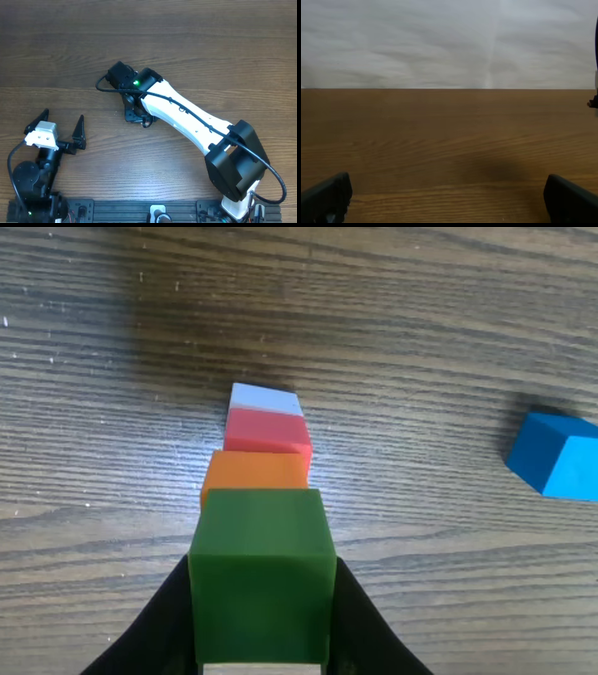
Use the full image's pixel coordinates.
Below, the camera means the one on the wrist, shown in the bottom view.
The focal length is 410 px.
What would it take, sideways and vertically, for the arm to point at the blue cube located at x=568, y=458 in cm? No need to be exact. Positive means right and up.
(11, 0)

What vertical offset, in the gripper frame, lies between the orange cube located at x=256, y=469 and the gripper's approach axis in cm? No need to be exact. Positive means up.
2

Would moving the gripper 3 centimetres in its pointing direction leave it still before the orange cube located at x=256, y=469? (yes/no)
no

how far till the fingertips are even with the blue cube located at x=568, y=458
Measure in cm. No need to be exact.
6

